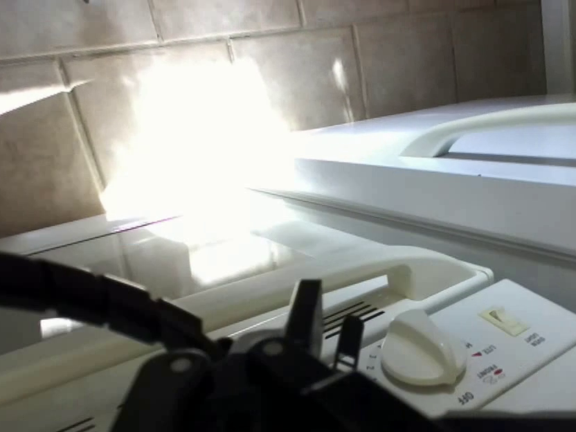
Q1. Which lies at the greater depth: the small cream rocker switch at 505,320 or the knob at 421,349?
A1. The small cream rocker switch.

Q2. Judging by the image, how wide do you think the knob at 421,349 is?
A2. Approx. 0.036 meters.

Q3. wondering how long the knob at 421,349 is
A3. Approx. 0.051 meters.

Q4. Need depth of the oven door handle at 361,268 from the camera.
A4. Approx. 0.345 meters.

